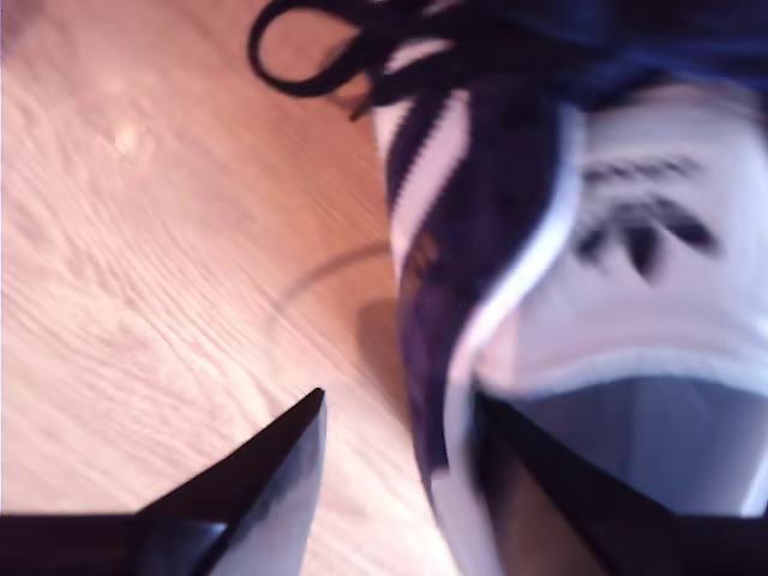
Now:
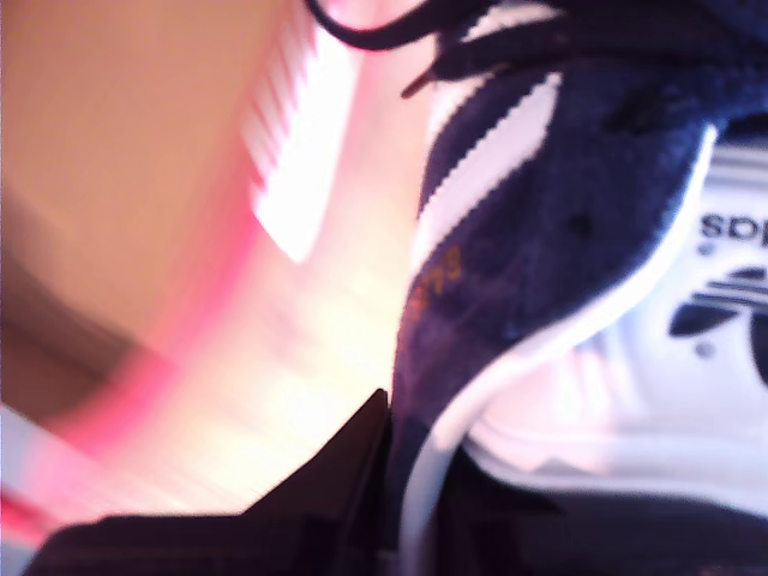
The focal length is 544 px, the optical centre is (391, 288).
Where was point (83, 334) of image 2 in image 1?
out of view
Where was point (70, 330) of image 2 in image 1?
out of view
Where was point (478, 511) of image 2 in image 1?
on the gripper
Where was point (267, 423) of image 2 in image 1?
out of view
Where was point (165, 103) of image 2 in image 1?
out of view
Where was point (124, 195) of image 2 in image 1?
out of view
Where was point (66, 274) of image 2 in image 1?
out of view
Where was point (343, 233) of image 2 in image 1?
out of view
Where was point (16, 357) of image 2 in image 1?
out of view
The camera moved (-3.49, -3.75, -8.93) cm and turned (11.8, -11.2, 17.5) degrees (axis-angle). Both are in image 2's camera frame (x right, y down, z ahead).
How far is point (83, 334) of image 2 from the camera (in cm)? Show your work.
Match in image 1: out of view, so can't triangulate
Estimated depth ≈ 28.4 cm
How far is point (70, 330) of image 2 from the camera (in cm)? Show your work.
Match in image 1: out of view, so can't triangulate
Estimated depth ≈ 28.5 cm
